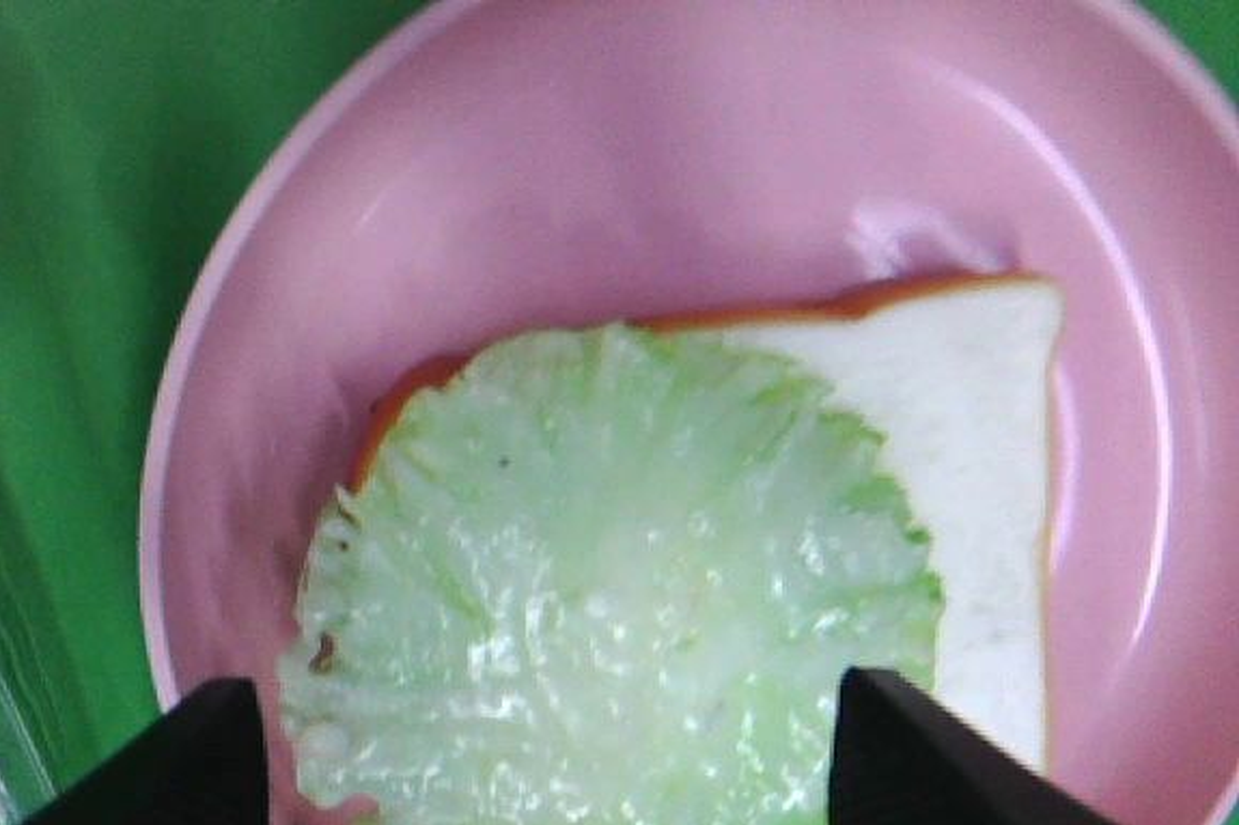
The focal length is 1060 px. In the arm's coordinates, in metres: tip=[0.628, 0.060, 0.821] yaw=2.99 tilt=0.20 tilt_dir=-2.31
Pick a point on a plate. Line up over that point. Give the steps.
Plate: pixel (518, 166)
Going straight down, the gripper lands at: (497, 582)
Gap right in the picture ≈ 0.004 m
Gap up in the picture ≈ 0.070 m
Picture right, in the arm's axes = (cos(yaw), sin(yaw)) = (cos(2.99), sin(2.99)) = (-0.989, 0.151)
Picture up, in the arm's axes = (-sin(yaw), cos(yaw)) = (-0.151, -0.989)
Move = gap right × picture right + gap up × picture up = 0.004 × (-0.989, 0.151) + 0.070 × (-0.151, -0.989) = (-0.015, -0.069) m
New position = tip + move = (0.628, 0.060) + (-0.015, -0.069) = (0.613, -0.009) m
Length of the move = √((-0.015)² + (-0.069)²) = 0.071 m
Lined up before moving (within 0.02 m)? 0.071 ≥ 0.02, so no
